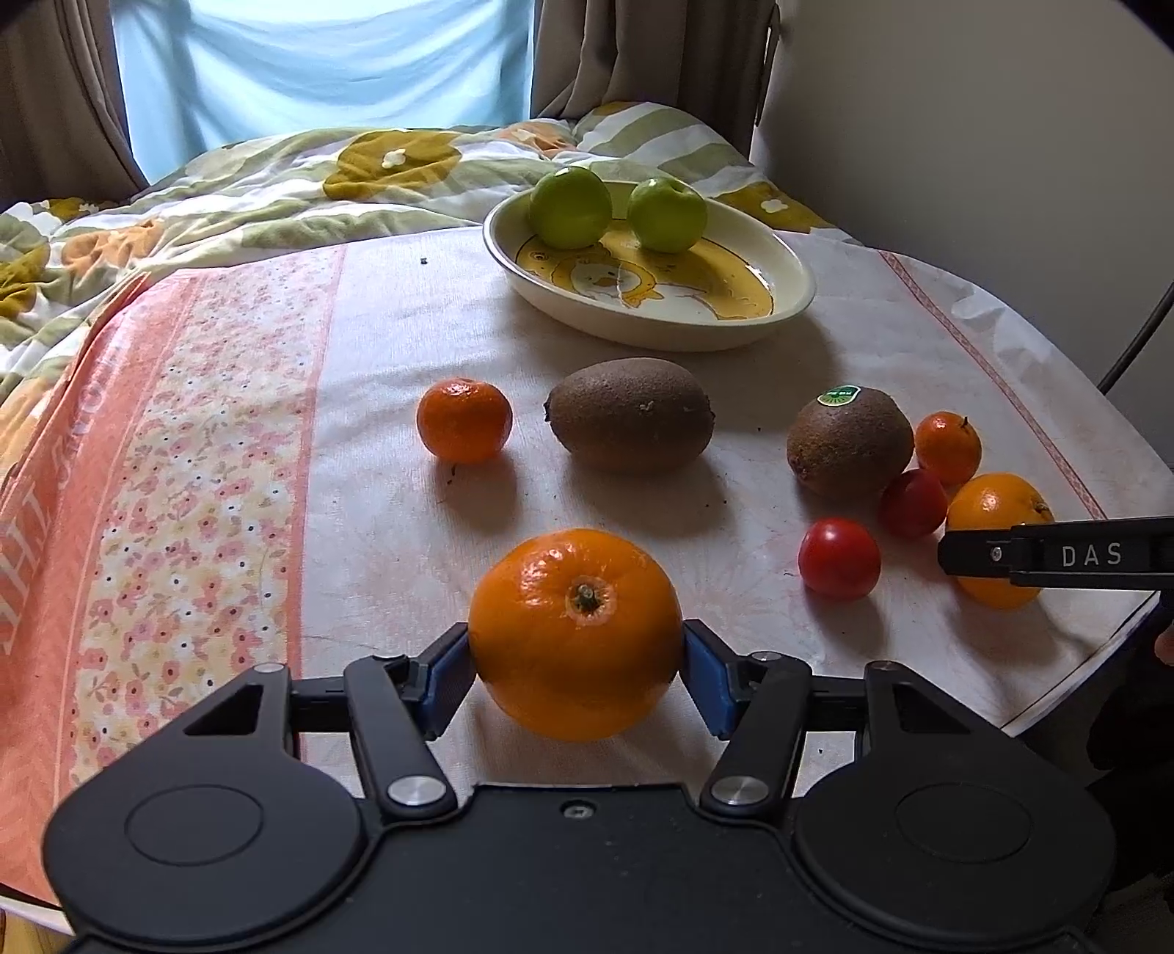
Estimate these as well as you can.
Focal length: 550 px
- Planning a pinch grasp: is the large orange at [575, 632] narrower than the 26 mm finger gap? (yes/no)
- No
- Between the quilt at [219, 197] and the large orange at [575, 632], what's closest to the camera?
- The large orange
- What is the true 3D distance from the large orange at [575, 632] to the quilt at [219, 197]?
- 1143 mm
